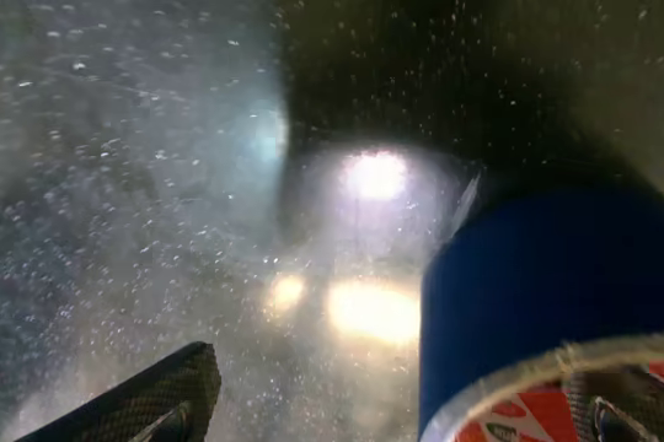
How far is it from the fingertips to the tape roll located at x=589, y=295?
Roughly 1.9 inches

